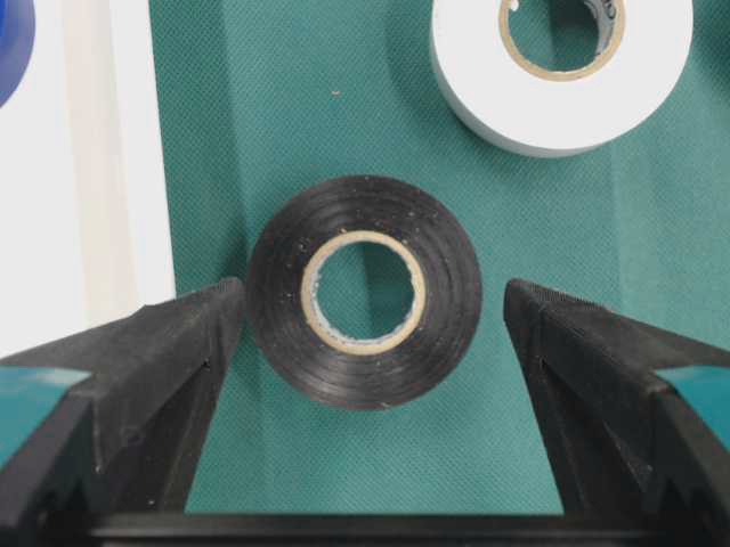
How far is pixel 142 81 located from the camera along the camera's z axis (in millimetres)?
192

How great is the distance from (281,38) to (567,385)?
0.494 feet

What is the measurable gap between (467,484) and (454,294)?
0.210ft

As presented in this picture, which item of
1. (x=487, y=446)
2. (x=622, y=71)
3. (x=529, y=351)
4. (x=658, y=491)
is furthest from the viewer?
(x=487, y=446)

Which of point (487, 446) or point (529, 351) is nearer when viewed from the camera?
point (529, 351)

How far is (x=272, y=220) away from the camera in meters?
0.21

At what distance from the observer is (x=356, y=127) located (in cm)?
23.2

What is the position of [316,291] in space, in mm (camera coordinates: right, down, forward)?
(-12, 7, 232)

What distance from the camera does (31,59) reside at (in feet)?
0.76

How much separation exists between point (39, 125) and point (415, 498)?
0.17 m

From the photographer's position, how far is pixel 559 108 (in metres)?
0.21

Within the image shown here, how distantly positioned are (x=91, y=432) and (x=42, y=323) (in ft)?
0.50

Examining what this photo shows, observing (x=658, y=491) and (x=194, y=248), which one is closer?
(x=658, y=491)

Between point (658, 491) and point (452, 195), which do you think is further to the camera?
point (452, 195)

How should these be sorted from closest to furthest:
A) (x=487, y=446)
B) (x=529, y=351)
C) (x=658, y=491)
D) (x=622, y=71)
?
(x=658, y=491) < (x=529, y=351) < (x=622, y=71) < (x=487, y=446)

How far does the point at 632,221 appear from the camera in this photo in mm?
229

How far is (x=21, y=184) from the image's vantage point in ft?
0.77

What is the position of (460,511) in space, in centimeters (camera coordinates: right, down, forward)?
(3.4, 7.7, 23.0)

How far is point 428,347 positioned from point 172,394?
0.10 m

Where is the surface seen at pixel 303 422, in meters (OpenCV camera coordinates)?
(-0.016, 0.049, 0.232)

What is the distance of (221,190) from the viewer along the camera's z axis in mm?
233

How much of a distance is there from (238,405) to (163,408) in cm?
9.6

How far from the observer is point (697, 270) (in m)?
0.23
